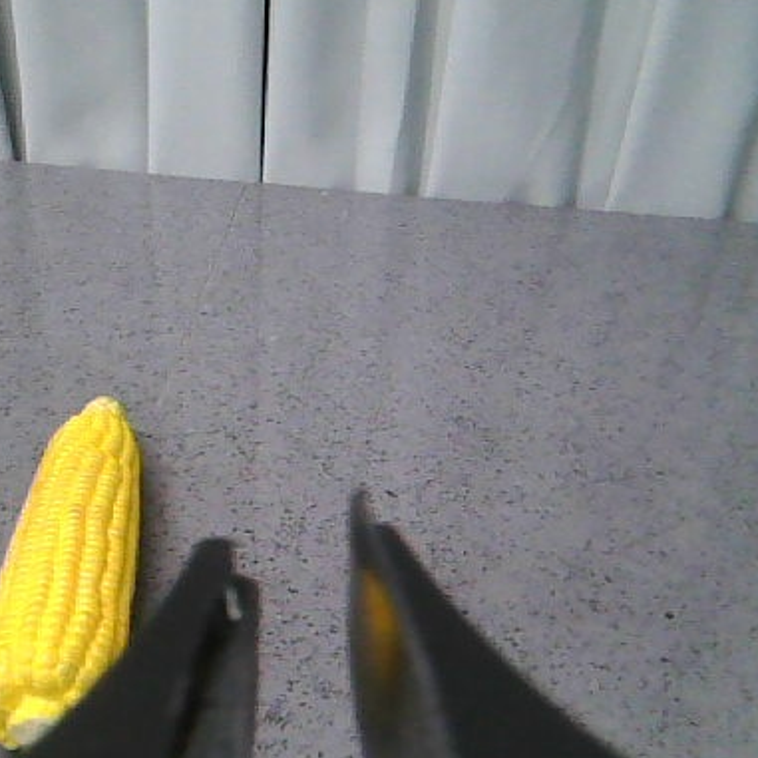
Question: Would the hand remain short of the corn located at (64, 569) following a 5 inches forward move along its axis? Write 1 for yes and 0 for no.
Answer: 1

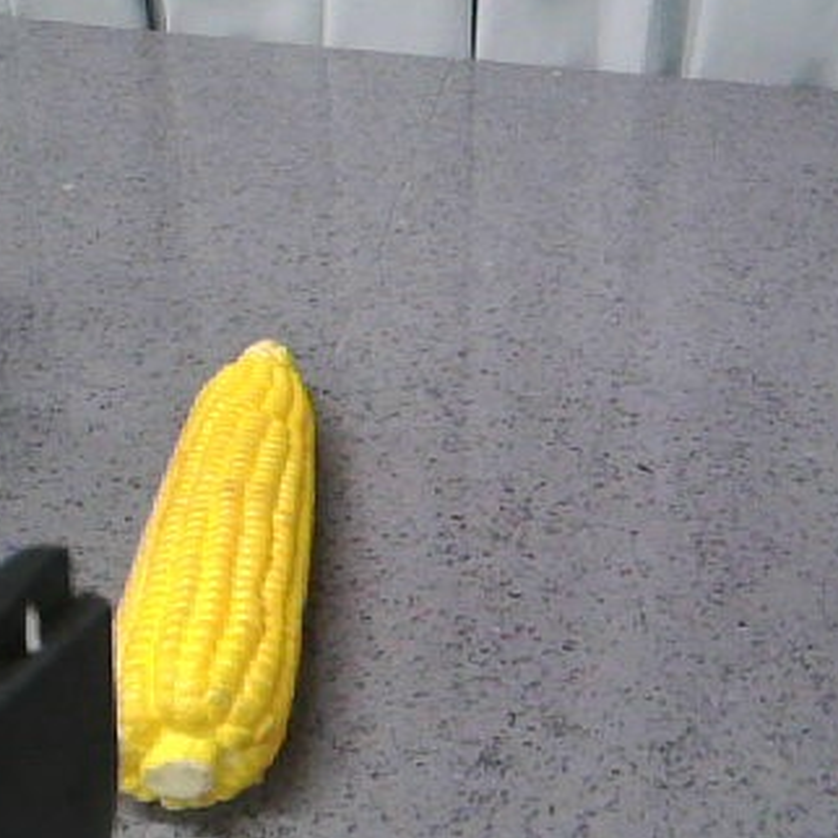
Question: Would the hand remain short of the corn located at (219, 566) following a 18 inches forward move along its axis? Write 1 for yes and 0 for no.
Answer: 0

